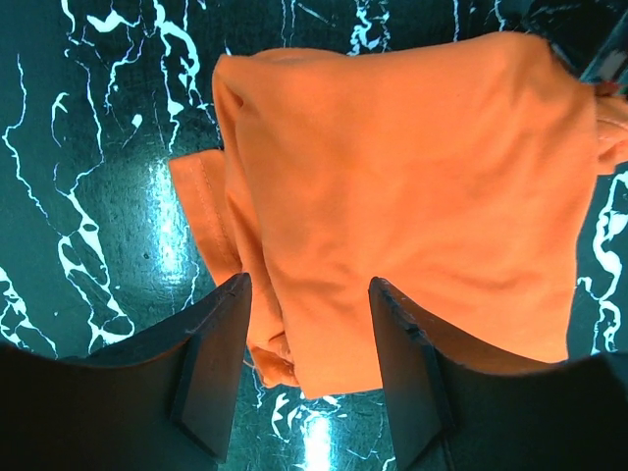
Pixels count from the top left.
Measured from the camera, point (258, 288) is 195 millimetres away.
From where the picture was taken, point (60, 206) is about 208 millimetres away.
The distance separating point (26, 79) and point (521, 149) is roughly 249 millimetres.
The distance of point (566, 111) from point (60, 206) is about 266 millimetres.
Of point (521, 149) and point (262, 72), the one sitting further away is point (521, 149).
